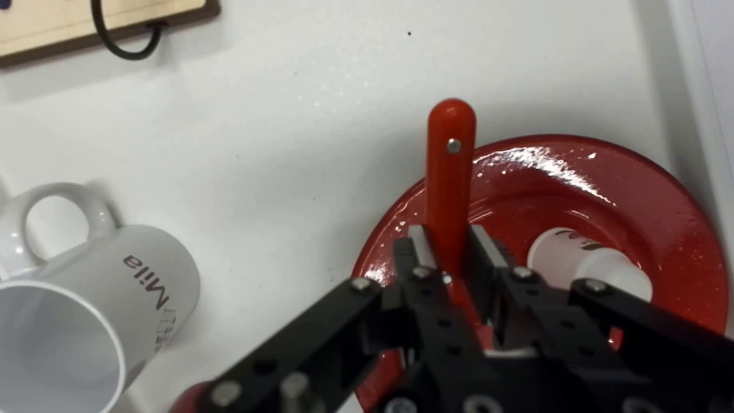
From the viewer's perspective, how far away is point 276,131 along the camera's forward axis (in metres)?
0.273

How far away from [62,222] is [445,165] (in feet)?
0.883

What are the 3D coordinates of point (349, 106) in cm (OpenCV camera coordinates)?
(-1.2, -6.4, 27.0)

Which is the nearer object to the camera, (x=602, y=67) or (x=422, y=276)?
(x=422, y=276)

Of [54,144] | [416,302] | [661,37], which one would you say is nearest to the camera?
[416,302]

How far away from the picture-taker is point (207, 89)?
0.267m

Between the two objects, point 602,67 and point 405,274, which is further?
point 602,67

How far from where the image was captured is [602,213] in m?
0.277

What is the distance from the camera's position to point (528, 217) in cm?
28.1

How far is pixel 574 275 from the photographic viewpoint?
241 mm

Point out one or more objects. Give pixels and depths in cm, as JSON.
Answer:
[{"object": "red handle", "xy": [449, 172], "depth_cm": 15.2}]

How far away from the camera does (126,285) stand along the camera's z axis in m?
0.221

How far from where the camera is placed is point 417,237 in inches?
6.22

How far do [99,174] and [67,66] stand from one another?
0.069 metres

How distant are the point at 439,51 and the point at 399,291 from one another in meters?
0.186

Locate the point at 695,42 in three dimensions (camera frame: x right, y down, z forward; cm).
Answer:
(19.0, -9.5, 24.4)

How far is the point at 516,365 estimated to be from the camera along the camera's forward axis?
0.308ft

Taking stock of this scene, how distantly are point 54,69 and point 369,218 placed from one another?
219 millimetres
